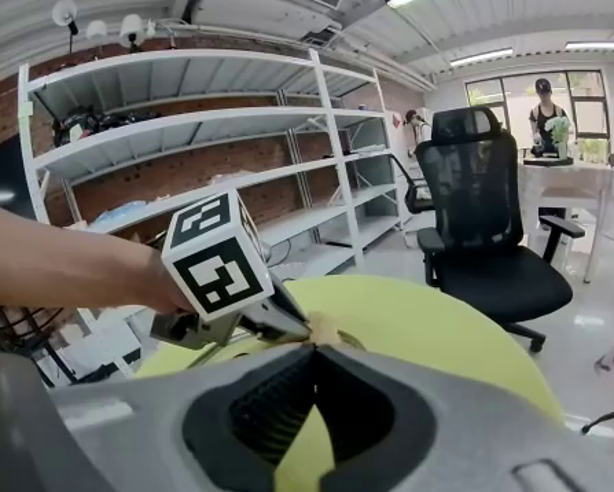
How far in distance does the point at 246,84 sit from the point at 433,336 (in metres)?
2.099

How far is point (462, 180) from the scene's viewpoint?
32.75 inches

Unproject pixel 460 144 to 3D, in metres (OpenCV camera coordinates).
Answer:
(0.736, -0.483, 0.801)

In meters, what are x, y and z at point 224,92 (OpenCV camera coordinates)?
(-0.731, -1.342, 1.519)

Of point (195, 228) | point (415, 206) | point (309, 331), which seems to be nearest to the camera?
point (195, 228)

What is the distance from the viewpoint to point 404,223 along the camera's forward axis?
2.639 meters

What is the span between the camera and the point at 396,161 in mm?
1787

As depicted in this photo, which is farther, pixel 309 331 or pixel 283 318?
pixel 309 331

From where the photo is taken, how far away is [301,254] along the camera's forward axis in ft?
7.023

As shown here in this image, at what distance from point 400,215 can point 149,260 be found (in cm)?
272.9

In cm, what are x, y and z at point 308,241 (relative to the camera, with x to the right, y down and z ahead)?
(1.6, -5.5, 238.3)

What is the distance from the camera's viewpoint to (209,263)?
14.1cm

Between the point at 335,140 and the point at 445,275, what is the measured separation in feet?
4.503

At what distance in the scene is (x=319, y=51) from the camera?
2.042 m

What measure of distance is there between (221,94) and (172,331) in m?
2.026

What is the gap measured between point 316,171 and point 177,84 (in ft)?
5.343

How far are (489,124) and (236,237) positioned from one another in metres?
1.208

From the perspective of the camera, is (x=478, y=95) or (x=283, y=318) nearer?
(x=283, y=318)

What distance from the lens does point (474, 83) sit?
3.284m

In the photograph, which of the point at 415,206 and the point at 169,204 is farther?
the point at 415,206

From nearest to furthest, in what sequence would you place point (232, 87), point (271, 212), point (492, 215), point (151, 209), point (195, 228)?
1. point (195, 228)
2. point (492, 215)
3. point (151, 209)
4. point (232, 87)
5. point (271, 212)

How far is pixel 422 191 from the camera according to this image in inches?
78.87

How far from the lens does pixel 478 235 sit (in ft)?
2.752
